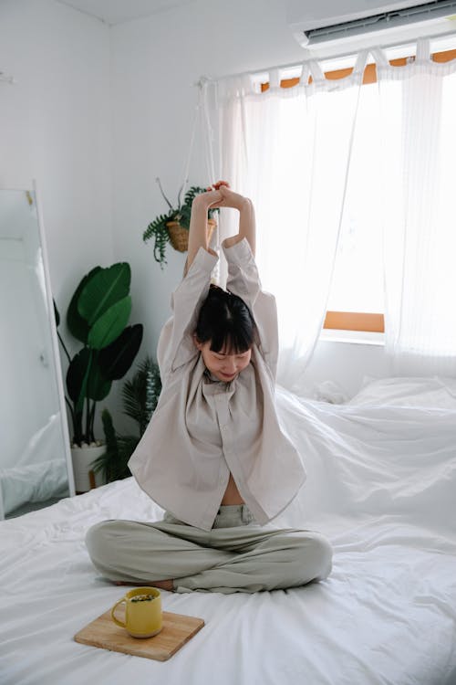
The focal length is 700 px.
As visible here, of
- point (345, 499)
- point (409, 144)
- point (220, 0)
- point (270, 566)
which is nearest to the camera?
point (270, 566)

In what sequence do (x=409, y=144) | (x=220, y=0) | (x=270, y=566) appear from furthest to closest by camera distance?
(x=220, y=0) > (x=409, y=144) > (x=270, y=566)

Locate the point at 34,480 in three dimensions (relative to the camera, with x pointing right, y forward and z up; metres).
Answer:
(-0.85, 3.07, -0.61)

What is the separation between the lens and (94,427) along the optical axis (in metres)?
3.83

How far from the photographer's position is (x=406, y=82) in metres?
2.77

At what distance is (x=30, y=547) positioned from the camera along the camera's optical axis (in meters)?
1.95

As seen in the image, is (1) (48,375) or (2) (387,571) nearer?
(2) (387,571)

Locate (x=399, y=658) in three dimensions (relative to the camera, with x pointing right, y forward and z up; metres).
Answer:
(0.34, 1.39, -0.63)

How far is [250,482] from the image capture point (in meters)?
1.80

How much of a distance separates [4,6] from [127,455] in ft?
7.08

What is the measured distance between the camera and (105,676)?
1.28 meters

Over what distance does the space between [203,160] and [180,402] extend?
1916 millimetres

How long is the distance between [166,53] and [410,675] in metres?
3.10

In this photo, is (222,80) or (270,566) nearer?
(270,566)

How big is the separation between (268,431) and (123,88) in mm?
2558

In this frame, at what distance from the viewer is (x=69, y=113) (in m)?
3.54

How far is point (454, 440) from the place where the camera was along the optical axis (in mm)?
2246

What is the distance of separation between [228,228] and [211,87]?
0.70 meters

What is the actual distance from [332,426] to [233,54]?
1.88 metres

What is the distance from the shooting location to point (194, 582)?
5.63ft

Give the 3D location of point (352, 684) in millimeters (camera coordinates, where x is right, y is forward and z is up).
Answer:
(228, 1277, -625)

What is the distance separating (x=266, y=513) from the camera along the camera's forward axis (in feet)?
5.84
